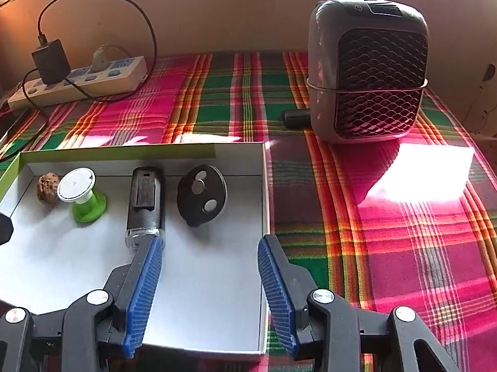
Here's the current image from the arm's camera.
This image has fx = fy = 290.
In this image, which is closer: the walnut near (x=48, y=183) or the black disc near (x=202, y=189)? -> For the walnut near (x=48, y=183) versus the black disc near (x=202, y=189), closer to the camera is the black disc.
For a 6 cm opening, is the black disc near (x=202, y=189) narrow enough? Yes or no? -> yes
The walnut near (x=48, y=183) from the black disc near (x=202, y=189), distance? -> The Euclidean distance from the walnut near (x=48, y=183) to the black disc near (x=202, y=189) measures 0.140 m.
